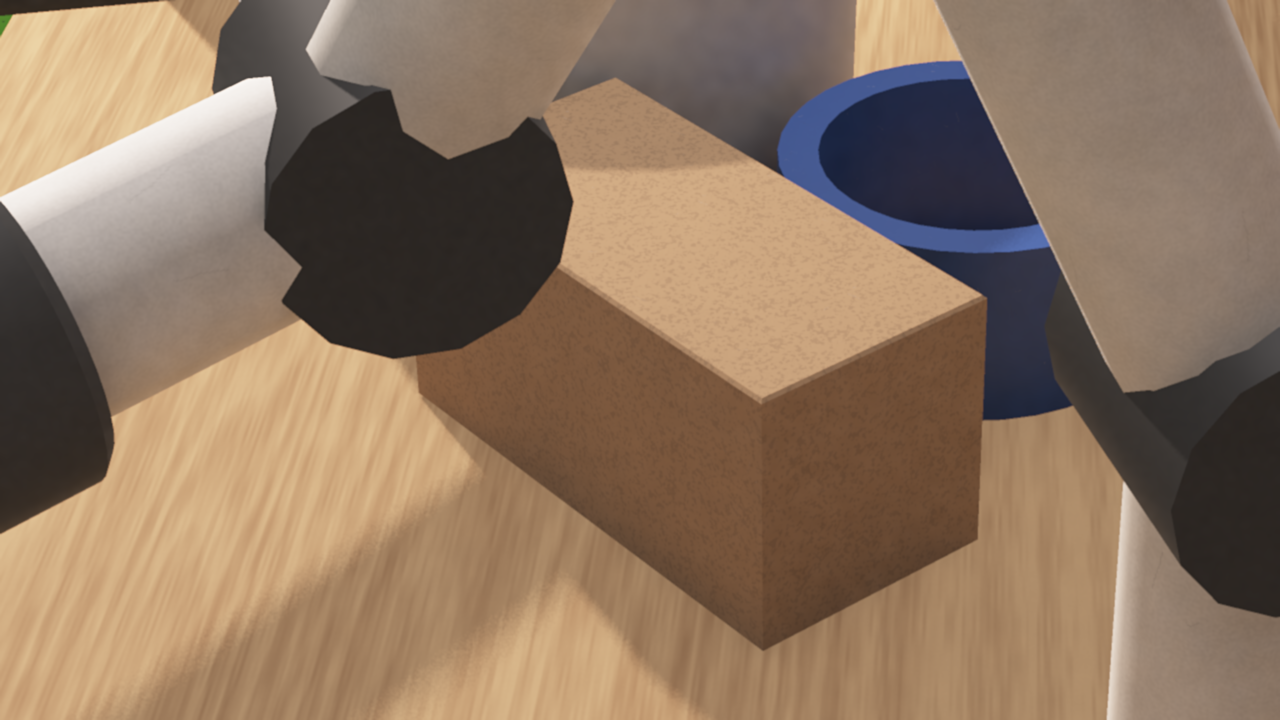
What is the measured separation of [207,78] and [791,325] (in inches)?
11.85

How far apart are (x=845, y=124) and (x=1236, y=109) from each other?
12.74 inches

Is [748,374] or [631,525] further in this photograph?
[631,525]

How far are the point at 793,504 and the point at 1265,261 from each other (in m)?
0.200

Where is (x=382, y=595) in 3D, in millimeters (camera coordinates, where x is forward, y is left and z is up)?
(733, 59, -54)

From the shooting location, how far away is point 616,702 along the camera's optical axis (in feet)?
2.293

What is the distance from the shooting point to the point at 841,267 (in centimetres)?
71.8

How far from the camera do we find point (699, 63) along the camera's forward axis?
0.807 m

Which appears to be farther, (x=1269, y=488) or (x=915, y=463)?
(x=915, y=463)

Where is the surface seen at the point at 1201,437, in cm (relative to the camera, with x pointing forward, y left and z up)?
(51.6, -9.0, -1.2)

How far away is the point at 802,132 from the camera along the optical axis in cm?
80.9

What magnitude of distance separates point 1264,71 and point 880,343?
28.2cm

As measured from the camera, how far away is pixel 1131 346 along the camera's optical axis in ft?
1.722

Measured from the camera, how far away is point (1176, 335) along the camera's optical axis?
518 millimetres

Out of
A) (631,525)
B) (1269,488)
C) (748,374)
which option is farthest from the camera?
(631,525)

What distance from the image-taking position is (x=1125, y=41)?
483 mm

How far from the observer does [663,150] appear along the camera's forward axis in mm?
764

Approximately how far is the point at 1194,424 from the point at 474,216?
0.126m

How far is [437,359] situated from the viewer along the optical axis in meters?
0.786

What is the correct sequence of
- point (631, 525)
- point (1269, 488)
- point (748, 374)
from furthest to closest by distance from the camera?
point (631, 525) → point (748, 374) → point (1269, 488)

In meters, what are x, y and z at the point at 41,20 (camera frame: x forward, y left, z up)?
(0.977, 0.181, 0.103)

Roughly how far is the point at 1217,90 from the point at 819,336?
0.208 metres
